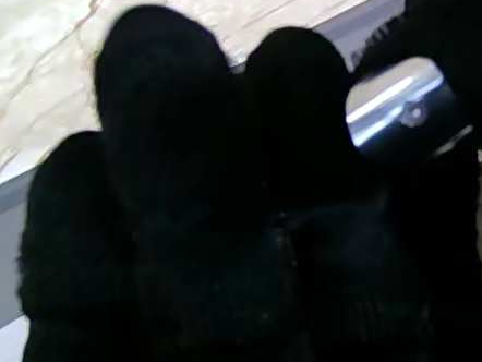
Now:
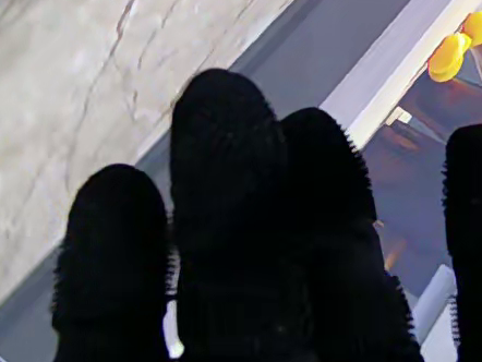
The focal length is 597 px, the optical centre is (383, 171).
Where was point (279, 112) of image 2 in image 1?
hidden
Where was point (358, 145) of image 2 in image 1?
hidden
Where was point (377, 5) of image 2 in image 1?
hidden
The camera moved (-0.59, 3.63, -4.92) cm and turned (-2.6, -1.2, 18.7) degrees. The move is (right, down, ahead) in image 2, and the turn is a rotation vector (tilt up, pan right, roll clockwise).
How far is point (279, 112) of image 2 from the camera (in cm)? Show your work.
In image 1: hidden, so can't triangulate
Depth ≈ 49.8 cm
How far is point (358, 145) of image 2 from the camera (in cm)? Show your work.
In image 1: hidden, so can't triangulate
Depth ≈ 48.5 cm
